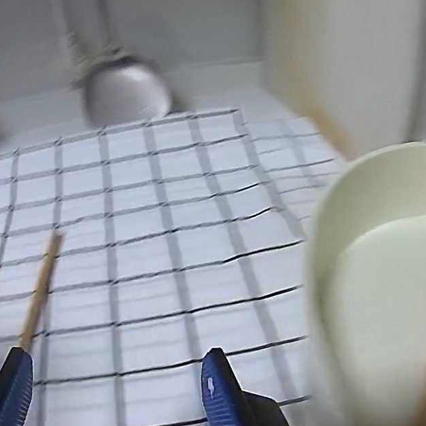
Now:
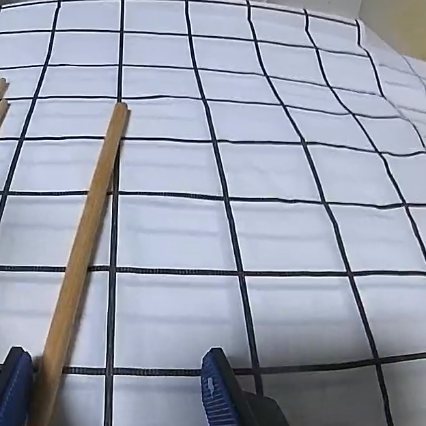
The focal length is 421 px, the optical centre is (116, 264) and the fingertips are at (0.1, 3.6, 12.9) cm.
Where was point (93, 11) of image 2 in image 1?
[41, 157]
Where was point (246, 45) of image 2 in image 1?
[149, 158]
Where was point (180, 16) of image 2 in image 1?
[100, 147]
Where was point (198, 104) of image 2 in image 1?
[107, 218]
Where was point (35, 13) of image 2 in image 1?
[2, 165]
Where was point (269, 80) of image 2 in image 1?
[161, 184]
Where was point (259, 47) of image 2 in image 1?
[158, 157]
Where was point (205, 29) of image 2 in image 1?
[118, 154]
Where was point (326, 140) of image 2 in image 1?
[193, 223]
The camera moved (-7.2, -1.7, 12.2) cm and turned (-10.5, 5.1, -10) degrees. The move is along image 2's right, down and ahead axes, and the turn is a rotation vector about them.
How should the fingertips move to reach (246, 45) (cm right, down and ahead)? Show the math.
In image 1: (149, 158)
Lens distortion: too large to triangulate
Estimated depth: about 25.5 cm
Right of the camera: about 9.1 cm
Down from the camera: about -15.3 cm
From the fingertips = (right, down, depth) - fingertips = (9.1, -15.3, 25.5) - (0.1, 3.6, 12.9) = (9.0, -18.9, 12.6) cm
Would closing now pinch that exact spot? no
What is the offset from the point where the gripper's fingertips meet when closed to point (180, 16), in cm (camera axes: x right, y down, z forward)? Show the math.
In image 1: (100, 147)
Lens distortion: too large to triangulate
Estimated depth: about 26.3 cm
Right of the camera: about 4.6 cm
Down from the camera: about -18.0 cm
From the fingertips = (right, down, depth) - fingertips = (4.6, -18.0, 26.3) - (0.1, 3.6, 12.9) = (4.5, -21.6, 13.4) cm
Would closing now pinch that exact spot? no
